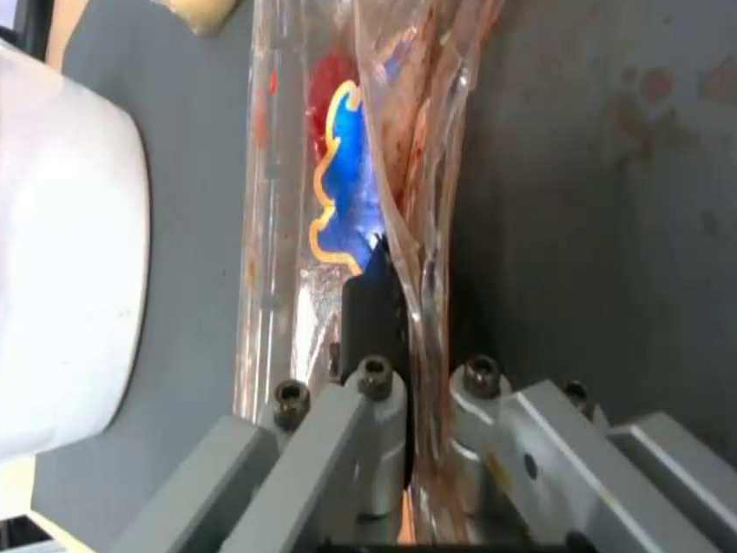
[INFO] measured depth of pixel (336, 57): 157mm
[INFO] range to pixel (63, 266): 225mm
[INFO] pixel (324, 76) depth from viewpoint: 160mm
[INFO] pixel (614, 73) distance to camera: 103mm
